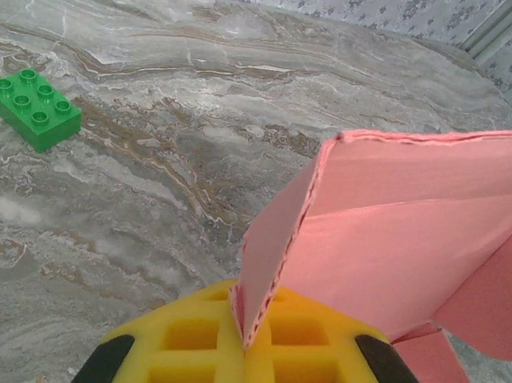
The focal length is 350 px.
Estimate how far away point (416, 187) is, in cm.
9.9
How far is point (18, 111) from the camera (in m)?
0.211
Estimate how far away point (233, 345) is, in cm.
6.0
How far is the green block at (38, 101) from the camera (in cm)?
21.5
